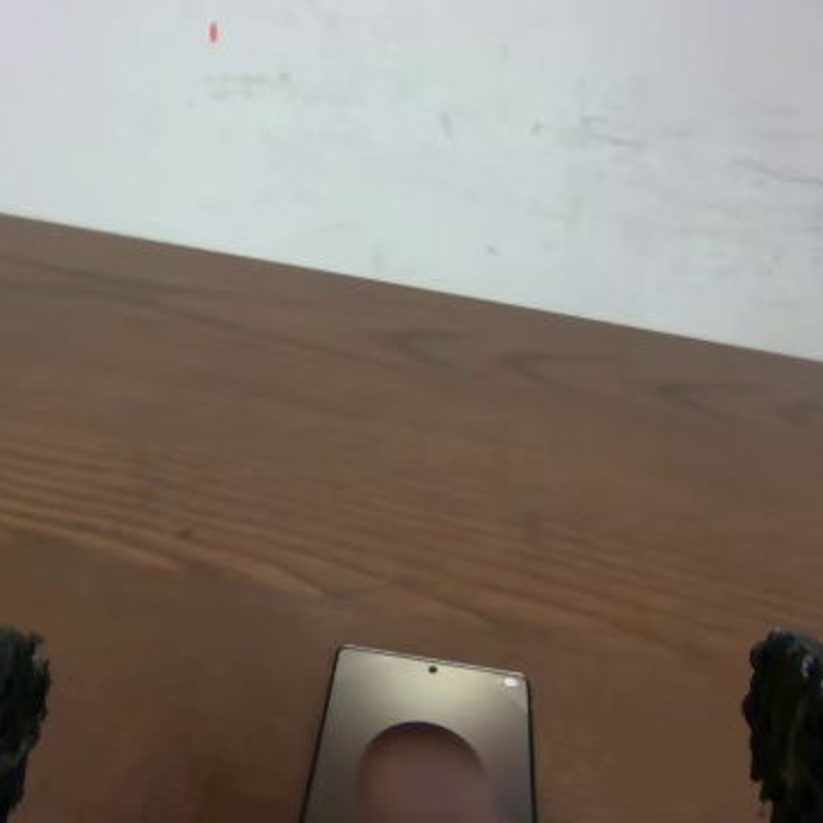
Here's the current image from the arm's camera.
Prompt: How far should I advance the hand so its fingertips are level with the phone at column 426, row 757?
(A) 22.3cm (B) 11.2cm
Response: B

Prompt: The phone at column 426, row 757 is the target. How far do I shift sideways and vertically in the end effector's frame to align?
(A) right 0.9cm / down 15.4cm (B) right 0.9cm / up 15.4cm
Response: A

